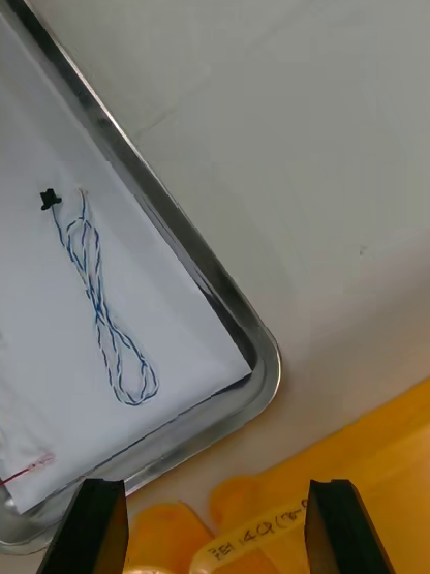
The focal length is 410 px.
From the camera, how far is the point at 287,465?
269 mm

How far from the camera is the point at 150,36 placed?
0.248 metres

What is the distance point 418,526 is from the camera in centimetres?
28.2

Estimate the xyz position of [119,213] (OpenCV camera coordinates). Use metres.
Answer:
(-0.062, -0.047, 0.265)

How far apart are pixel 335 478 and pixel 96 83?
0.268 meters

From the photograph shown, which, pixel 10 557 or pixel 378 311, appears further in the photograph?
pixel 10 557

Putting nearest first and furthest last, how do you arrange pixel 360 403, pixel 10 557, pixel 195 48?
pixel 195 48
pixel 360 403
pixel 10 557

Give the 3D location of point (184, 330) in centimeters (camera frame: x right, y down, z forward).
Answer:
(-2.0, 2.9, 27.2)

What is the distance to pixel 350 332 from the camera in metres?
0.266

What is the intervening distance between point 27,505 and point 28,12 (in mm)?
332

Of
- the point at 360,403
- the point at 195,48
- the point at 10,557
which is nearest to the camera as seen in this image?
the point at 195,48

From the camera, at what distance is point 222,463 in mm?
291

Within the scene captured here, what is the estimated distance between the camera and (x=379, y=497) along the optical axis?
281mm

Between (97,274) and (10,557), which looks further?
(10,557)

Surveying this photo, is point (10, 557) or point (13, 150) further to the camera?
point (10, 557)

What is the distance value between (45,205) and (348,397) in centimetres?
23.9

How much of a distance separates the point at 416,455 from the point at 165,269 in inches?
6.96

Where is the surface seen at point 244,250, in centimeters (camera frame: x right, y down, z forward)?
(1.9, -2.3, 26.4)

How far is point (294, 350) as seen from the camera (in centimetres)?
27.2

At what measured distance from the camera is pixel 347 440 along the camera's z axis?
249mm

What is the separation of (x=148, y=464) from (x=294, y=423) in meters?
0.102

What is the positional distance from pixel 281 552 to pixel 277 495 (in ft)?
0.333

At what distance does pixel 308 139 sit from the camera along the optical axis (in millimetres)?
249
